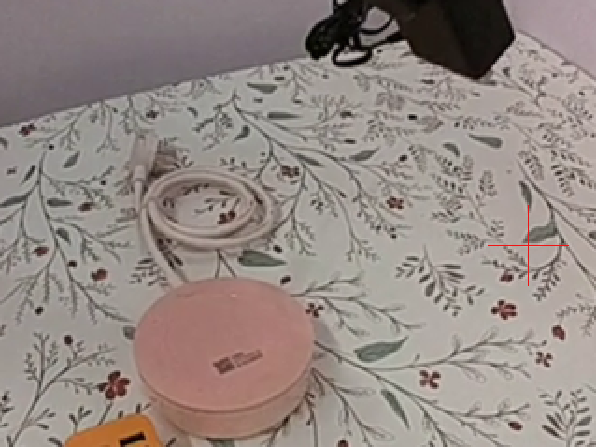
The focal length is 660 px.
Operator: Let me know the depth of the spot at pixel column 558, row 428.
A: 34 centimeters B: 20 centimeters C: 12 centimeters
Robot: A
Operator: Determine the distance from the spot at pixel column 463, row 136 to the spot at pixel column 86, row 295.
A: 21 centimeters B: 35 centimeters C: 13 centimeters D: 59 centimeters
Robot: B
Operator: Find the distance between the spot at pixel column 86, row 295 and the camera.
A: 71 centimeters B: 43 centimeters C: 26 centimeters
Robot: B
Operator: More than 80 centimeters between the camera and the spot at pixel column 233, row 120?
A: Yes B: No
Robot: B
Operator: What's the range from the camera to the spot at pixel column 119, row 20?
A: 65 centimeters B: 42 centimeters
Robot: A
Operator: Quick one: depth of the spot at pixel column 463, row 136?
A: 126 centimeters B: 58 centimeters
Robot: B
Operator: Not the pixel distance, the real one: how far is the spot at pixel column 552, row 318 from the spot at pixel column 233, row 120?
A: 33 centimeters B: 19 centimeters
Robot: A
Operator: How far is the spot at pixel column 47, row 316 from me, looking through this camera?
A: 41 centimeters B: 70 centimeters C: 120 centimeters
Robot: A
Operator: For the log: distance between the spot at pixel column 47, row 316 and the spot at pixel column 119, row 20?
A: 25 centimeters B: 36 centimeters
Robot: B
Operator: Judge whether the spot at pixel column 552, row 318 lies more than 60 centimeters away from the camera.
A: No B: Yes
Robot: A
